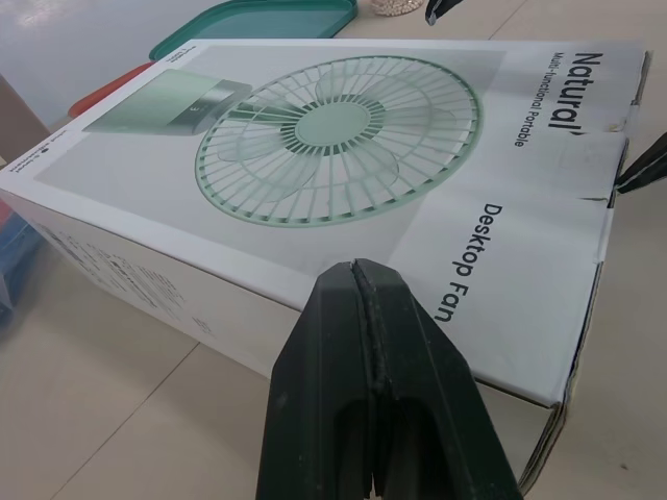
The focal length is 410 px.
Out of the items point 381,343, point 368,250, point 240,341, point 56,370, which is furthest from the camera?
point 56,370

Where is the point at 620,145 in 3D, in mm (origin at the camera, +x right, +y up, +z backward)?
(87, 31, -121)

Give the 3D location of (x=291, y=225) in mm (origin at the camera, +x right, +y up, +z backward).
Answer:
(-12, 7, -124)

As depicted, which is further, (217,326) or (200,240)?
(217,326)

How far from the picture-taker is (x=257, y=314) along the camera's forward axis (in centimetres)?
12.3

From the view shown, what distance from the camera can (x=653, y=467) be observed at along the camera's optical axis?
135 millimetres

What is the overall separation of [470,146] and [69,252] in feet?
0.64

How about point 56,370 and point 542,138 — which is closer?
point 542,138

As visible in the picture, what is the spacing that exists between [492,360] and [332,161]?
0.274ft

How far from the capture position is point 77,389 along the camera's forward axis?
20.5cm

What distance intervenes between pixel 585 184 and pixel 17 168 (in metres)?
0.23

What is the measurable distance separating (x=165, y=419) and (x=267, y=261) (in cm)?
11.5

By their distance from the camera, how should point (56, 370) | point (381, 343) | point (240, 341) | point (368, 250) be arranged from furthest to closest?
point (56, 370)
point (240, 341)
point (368, 250)
point (381, 343)

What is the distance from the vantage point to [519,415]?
0.277 ft

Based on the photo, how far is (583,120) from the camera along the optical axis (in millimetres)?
131

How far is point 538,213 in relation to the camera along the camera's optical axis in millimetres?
110

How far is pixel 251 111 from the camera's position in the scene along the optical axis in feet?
0.57

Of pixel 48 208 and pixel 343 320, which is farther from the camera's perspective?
pixel 48 208

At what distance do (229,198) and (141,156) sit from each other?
5.7 cm

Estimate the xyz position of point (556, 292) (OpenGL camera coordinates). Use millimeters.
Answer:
(51, -10, -93)

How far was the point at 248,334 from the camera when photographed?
0.15 m

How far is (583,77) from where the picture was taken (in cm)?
14.3

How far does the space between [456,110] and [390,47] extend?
0.207 ft
